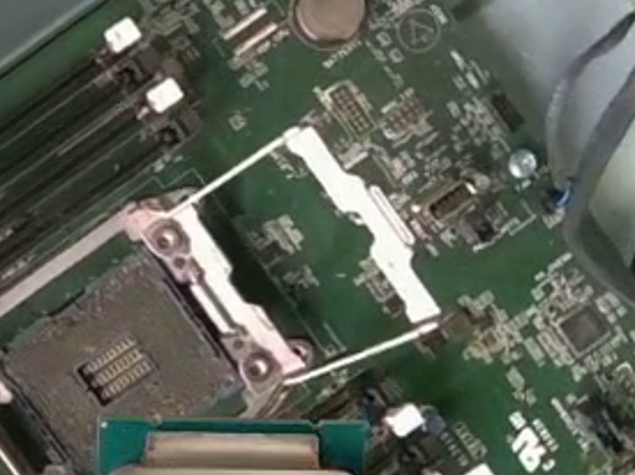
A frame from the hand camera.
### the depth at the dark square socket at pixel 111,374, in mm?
272 mm

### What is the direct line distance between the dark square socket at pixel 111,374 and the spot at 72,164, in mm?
64 mm

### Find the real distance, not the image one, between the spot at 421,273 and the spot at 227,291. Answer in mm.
60 mm

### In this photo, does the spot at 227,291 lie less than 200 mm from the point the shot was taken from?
no

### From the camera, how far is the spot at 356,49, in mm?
277 mm

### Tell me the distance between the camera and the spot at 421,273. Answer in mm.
285 mm

